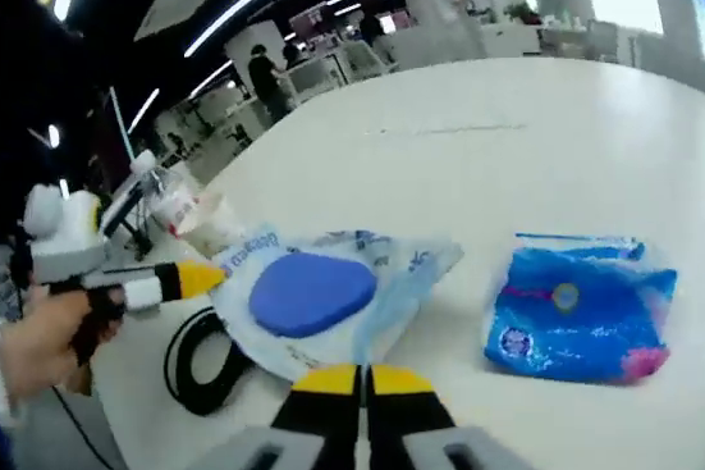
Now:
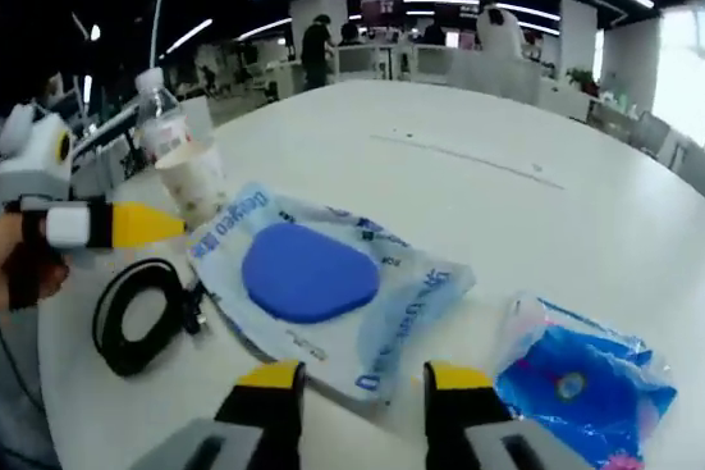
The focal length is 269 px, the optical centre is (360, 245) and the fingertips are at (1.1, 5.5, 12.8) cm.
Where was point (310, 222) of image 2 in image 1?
[312, 248]
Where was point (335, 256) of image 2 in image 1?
[332, 270]
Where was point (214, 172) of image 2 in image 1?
[232, 221]
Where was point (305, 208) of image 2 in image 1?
[307, 239]
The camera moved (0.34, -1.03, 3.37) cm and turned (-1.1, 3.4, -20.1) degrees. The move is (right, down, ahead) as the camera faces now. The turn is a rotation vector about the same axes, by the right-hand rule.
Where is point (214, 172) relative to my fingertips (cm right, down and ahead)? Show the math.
In image 1: (232, 221)
Lens distortion: too large to triangulate
Depth ≈ 21.4 cm
Right of the camera ≈ -13.4 cm
Down from the camera ≈ -6.8 cm
From the fingertips = (right, down, depth) - fingertips = (-13.4, -6.8, 21.4) - (1.1, 5.5, 12.8) = (-14.5, -12.3, 8.6) cm
Between the fingers? no
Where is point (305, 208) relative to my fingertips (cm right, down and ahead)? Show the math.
In image 1: (307, 239)
Lens distortion: small
Without the rotation = (307, 239) rotated by (1.1, -3.4, 20.1) degrees = (297, 213)
Shift in x = 297 - 305 = -8 px, too small to triangulate
Depth ≈ 23.8 cm
Right of the camera ≈ -5.0 cm
Down from the camera ≈ -3.4 cm
From the fingertips = (right, down, depth) - fingertips = (-5.0, -3.4, 23.8) - (1.1, 5.5, 12.8) = (-6.1, -8.9, 11.0) cm
Between the fingers? no
